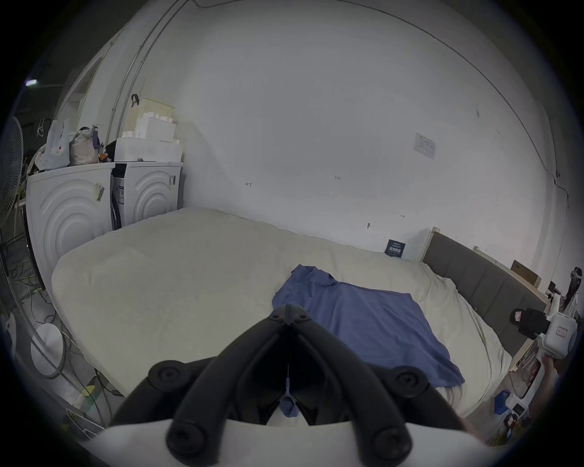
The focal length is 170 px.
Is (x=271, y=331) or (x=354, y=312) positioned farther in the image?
(x=354, y=312)

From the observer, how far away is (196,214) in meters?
1.056

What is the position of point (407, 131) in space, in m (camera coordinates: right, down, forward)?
(0.914, -0.814, 1.006)

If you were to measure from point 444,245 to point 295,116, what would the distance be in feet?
4.813

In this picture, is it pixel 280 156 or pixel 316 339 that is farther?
pixel 280 156

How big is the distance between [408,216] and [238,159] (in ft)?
4.678

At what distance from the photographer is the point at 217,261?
62.4cm

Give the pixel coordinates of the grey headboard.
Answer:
(480,283)

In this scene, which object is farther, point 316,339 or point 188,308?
point 188,308

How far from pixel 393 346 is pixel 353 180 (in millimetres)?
1085

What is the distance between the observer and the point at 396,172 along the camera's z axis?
1.118 m

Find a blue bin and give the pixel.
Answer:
[503,401]

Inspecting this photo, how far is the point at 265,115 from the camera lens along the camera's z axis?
109.4 centimetres

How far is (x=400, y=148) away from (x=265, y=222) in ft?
3.960

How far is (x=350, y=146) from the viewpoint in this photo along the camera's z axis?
110.7 centimetres

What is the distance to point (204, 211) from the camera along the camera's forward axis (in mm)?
1143

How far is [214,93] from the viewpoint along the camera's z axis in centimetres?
104.6

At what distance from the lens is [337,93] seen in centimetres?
98.9

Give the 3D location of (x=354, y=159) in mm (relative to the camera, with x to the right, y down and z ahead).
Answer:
(451, -549, 1132)

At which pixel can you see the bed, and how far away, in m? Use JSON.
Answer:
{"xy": [176, 283], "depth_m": 0.443}
